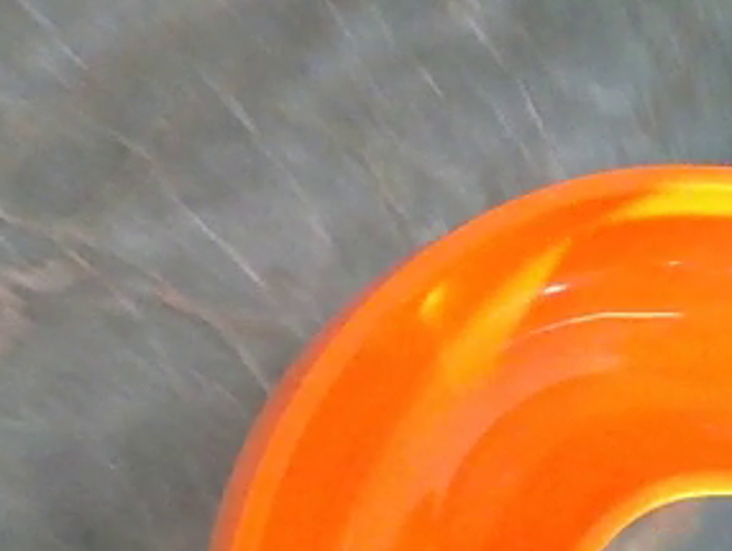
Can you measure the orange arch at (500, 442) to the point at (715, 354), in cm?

3.2

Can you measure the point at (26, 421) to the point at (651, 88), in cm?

11.6

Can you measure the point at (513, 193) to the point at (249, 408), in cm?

5.6

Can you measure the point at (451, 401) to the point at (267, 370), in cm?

4.0

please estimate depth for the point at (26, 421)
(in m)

0.144

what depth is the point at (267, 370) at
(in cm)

15.4

